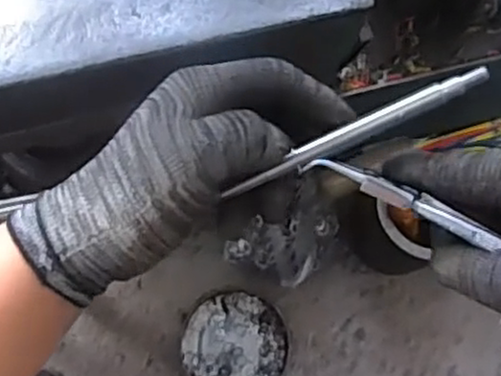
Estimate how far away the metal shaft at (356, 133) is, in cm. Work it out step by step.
Edge pixels: (222, 196), (488, 73)
Real span ≈ 14.5 cm
Apparent span = √((488 − 222)² + (196 − 73)²) = 293 px
Focal length ≈ 710 px
Depth = focal length × real span ÷ apparent span = 710 × 14.5 ÷ 293 = 35.1 cm
